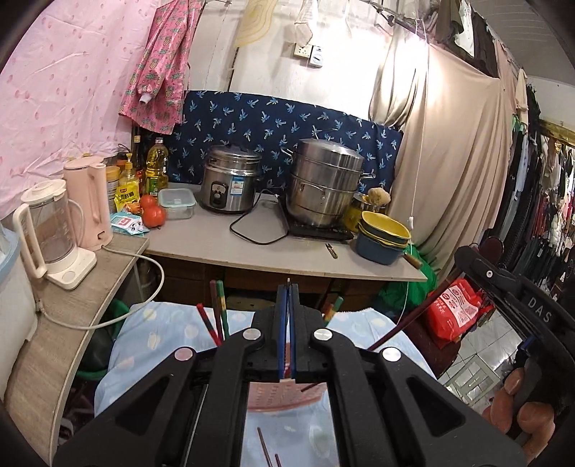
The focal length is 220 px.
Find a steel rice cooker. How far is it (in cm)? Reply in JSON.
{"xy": [230, 183], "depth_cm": 82.3}
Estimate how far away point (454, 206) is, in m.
1.035
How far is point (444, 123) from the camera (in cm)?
85.8
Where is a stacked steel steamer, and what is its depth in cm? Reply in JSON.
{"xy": [325, 187], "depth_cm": 78.4}
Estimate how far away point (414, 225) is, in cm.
115.4
